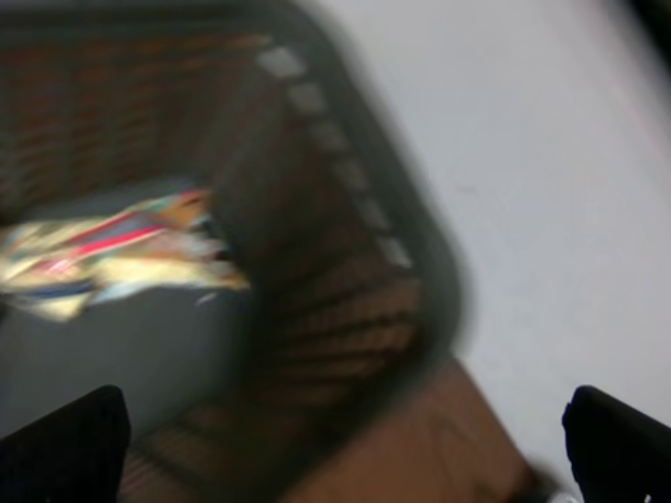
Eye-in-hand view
Of the surface at <2, 225> and the surface at <544, 253>, the one nearer the lens is the surface at <2, 225>.
From the lens, the surface at <557, 64> is about 44cm away.
The surface at <365, 344> appears at a camera distance of 36cm.
